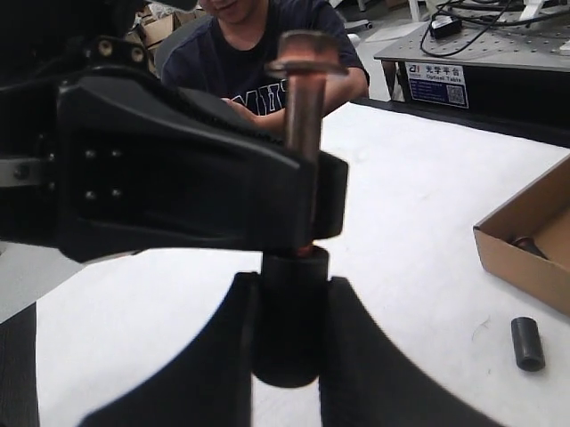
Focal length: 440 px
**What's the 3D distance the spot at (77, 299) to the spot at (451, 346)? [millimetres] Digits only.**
500

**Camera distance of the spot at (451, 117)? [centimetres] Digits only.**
64.4

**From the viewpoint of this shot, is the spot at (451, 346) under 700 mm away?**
Yes.

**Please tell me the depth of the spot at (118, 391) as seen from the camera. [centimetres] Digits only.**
43.9

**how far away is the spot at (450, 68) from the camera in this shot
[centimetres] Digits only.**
67.5

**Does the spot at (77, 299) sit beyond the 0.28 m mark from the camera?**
Yes.

